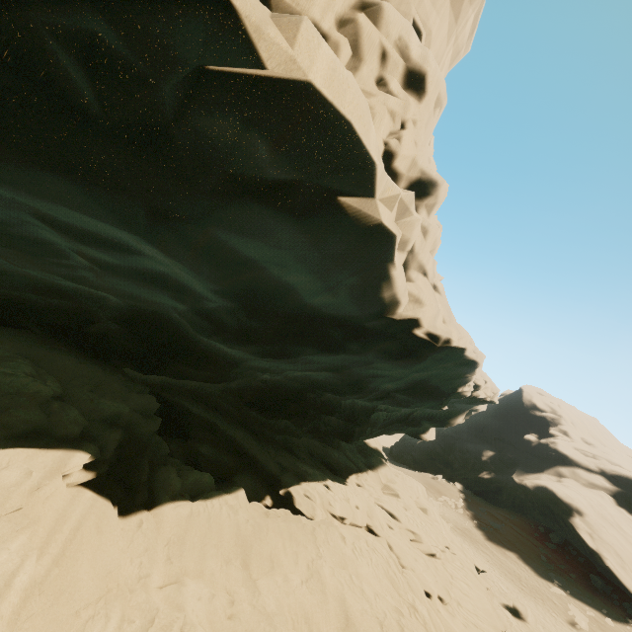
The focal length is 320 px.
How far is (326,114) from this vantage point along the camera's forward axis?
2.47m

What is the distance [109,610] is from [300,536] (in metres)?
4.62

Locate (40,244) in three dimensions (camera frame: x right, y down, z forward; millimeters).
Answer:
(-4321, -1125, 4965)

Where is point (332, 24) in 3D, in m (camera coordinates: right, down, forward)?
(0.31, -5.53, 5.99)

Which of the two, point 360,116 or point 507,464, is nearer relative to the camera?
point 360,116

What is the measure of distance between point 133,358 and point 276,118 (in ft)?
31.0

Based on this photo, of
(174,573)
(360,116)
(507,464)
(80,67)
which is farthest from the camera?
(507,464)

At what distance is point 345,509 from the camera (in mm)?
13539

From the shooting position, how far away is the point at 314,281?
572cm

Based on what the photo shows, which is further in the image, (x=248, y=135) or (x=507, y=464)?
(x=507, y=464)

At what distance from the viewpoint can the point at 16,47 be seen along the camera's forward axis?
86.6 inches

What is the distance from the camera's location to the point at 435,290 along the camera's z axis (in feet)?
28.4

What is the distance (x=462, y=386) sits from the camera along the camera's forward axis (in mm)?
12430

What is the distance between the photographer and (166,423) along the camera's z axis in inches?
585

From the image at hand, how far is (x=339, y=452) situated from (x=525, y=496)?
3359cm

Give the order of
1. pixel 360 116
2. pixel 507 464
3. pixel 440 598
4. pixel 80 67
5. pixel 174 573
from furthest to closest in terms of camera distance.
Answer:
1. pixel 507 464
2. pixel 440 598
3. pixel 174 573
4. pixel 360 116
5. pixel 80 67

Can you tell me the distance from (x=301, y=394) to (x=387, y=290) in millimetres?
8583

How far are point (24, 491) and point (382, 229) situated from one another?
6.22m

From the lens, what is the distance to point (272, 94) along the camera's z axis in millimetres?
2293

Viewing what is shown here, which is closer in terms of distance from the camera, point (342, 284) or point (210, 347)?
point (342, 284)

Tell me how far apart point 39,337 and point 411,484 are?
69.4 feet

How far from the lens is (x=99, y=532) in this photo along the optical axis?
214 inches

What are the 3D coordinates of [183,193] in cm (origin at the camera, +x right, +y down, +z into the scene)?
(-128, -118, 304)
